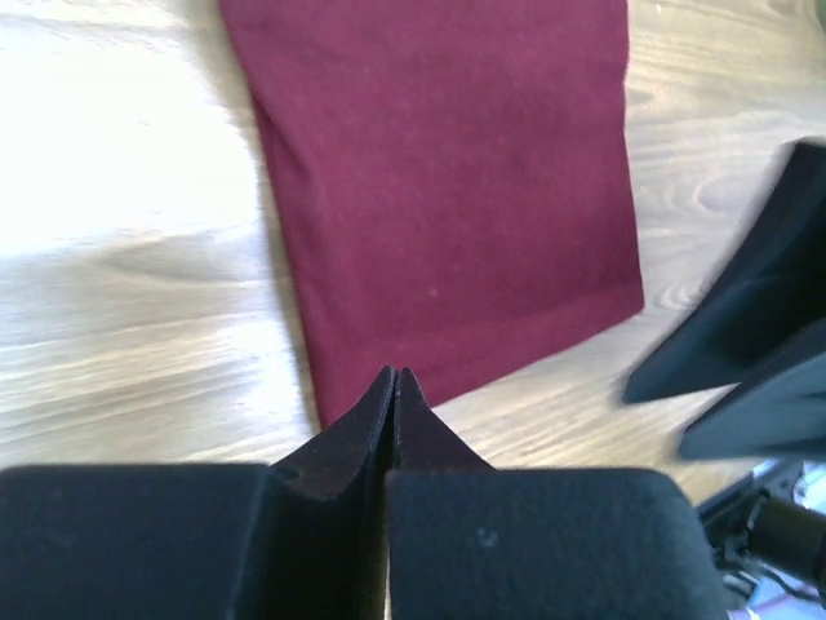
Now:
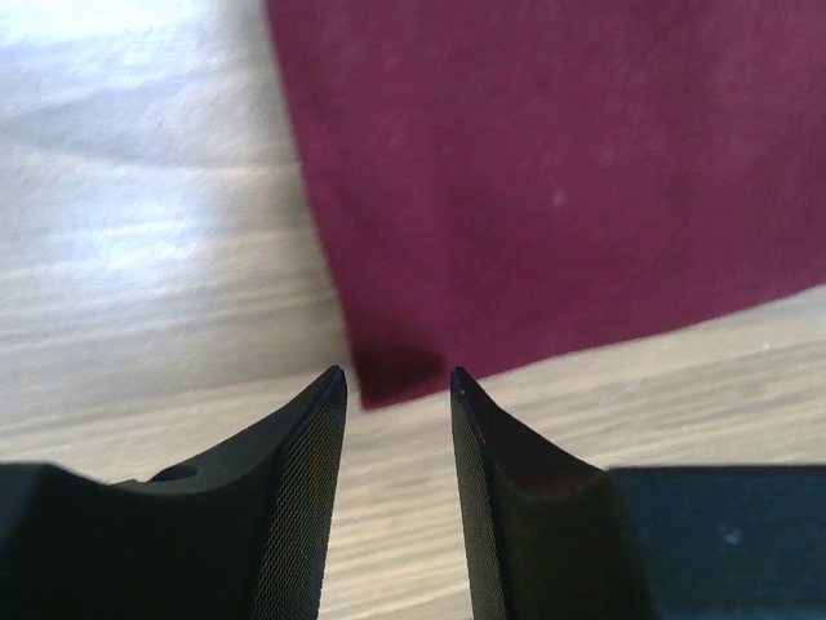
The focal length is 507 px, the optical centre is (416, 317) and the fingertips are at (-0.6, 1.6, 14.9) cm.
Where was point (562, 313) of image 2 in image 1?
[444, 368]
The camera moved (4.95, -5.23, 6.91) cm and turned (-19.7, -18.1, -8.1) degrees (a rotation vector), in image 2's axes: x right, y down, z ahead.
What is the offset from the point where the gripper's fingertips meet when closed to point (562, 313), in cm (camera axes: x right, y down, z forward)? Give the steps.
In image 1: (444, 368)
Lens distortion: small
Without the rotation = (444, 368) rotated by (19.7, 18.1, 8.1) degrees = (622, 204)
Disparity in y = 204 - 313 = -109 px
Pixels from centre = 204 - 317 = -113 px
Depth = (focal length × move down - pixels from centre × move ahead) / disparity = (507 × (-5.23) - (-113) × 6.91) / (-109) = (-2651.61 - (-780.83)) / (-109) = -1870.78 / (-109) = 17.2 cm
Right of the camera = (x - centre x) × depth / focal length = (562 - 416) × 17.2 / 507 = 5.0 cm
Down from the camera = (y - centre y) × depth / focal length = (313 - 317) × 17.2 / 507 = -0.1 cm
From the fingertips = (right, down, depth) - fingertips = (5.0, -0.1, 17.2) - (-0.6, 1.6, 14.9) = (5.6, -1.7, 2.3) cm
Would the fingertips close on that exact spot? no
